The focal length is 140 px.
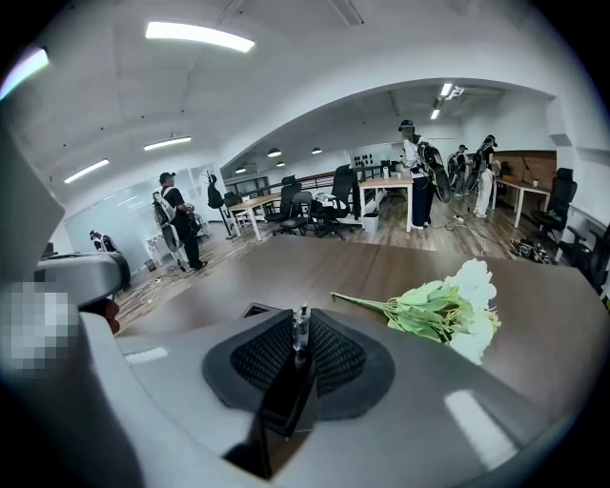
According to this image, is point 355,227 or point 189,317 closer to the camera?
point 189,317

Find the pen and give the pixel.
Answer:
[301, 330]

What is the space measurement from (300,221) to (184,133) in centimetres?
487.3

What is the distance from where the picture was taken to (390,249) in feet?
1.28

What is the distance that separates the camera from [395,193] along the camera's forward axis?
392.8 centimetres

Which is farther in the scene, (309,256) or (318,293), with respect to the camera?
(309,256)

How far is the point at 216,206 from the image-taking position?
9.907 feet

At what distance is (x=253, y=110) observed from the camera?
2.60 m

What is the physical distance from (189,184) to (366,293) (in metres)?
5.63

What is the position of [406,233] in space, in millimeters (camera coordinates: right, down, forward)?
(1554, -83, 1886)

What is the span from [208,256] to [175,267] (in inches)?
34.64

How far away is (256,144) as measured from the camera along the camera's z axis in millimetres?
3252

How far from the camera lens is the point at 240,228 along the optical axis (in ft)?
13.83

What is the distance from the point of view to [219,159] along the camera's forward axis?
4.31 meters

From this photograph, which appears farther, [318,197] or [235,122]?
[235,122]

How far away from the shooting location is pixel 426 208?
6.165 feet

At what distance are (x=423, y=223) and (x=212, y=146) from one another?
6.21 m

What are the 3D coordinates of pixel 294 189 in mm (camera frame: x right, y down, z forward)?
(-154, -1000, 2764)
